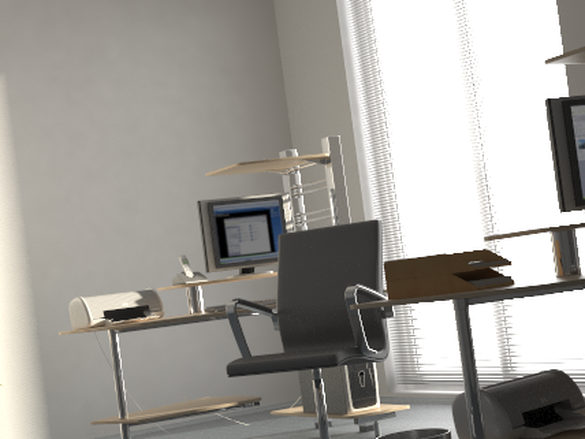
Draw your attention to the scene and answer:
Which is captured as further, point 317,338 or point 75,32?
point 75,32

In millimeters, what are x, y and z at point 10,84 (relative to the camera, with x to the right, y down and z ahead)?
(-1728, -828, 7533)

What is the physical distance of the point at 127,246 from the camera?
7.78 meters

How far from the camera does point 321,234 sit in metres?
5.29

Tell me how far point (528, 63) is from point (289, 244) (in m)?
1.84

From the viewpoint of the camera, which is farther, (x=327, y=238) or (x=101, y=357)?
(x=101, y=357)

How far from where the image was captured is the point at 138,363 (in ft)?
25.4

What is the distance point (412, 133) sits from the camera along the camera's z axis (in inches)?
287

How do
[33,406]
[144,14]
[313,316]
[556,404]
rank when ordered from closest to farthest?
[556,404] → [313,316] → [33,406] → [144,14]

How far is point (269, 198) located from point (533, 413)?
119 inches

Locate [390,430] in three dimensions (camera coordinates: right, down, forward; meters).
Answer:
(0.51, 1.09, 6.26)

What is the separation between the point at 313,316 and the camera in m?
5.19

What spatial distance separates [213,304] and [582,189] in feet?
14.5

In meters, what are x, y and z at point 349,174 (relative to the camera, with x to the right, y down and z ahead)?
(0.37, -0.29, 7.84)

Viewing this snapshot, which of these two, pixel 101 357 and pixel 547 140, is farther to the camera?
pixel 101 357

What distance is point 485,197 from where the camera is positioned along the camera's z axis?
22.6 ft

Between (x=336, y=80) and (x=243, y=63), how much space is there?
2.58ft

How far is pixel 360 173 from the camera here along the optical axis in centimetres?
774

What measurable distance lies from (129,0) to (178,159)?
1.07 metres

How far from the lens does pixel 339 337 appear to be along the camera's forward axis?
5160 millimetres

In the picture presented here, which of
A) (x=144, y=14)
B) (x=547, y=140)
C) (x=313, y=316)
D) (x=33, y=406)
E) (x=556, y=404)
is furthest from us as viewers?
(x=144, y=14)

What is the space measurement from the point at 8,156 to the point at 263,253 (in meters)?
1.98

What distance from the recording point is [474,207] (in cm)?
702
